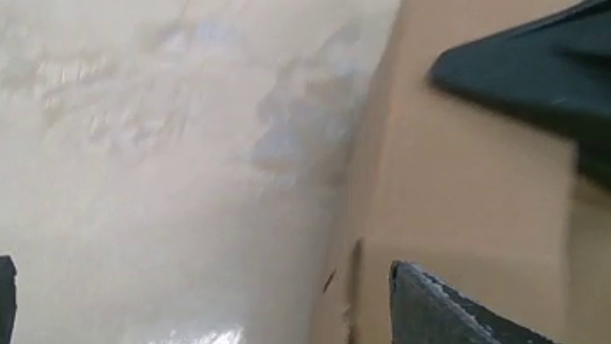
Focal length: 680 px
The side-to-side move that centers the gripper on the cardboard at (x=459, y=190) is 7 cm to the right.
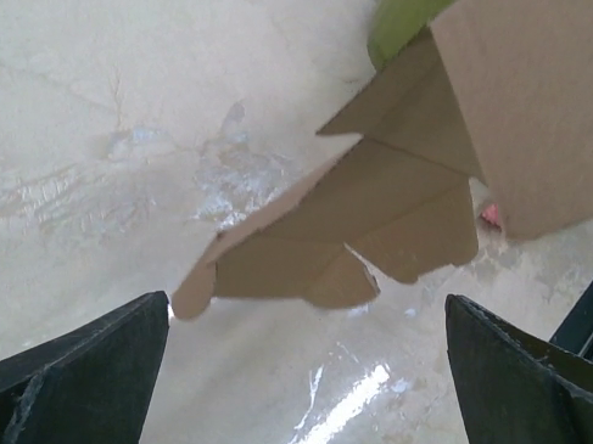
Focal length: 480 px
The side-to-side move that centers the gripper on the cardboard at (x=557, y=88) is 6 cm to the right.
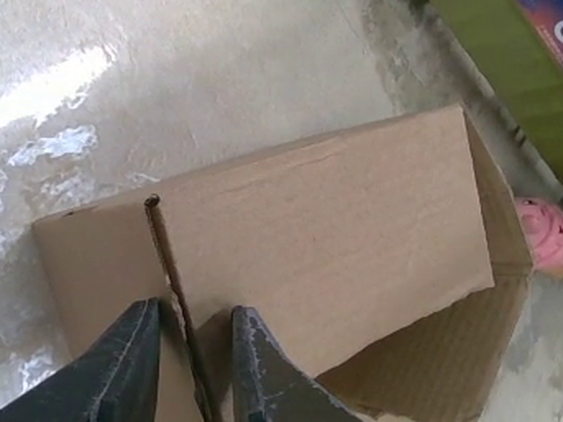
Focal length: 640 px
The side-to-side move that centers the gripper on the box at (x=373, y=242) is 5 cm to the right.
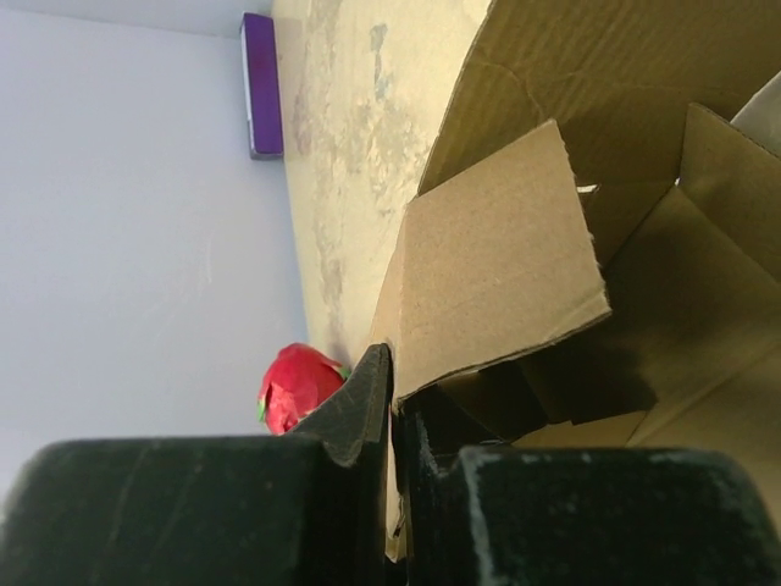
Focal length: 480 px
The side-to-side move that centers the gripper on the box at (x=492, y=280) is 2 cm to the right.
